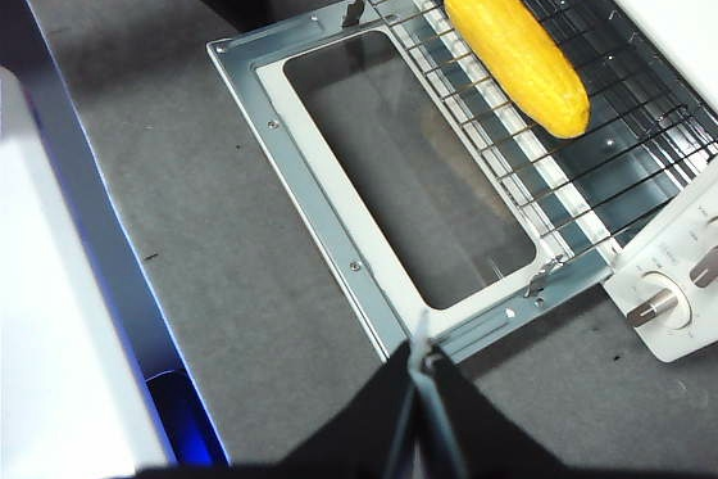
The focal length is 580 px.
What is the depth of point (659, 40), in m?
0.26
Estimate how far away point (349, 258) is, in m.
0.37
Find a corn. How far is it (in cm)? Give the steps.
Position in the image: (505, 36)
Endpoints: (494, 75), (547, 33)
Apparent size = √((547 − 494)² + (75 − 33)²) = 68 px
Actual size ≈ 4.1 cm
Depth = focal length × actual size / apparent size = 580 × 4.1 / 68 = 35.0 cm
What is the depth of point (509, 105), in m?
0.42
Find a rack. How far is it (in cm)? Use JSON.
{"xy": [636, 111], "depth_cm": 46.8}
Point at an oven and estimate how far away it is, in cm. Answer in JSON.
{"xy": [463, 220], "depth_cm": 43.7}
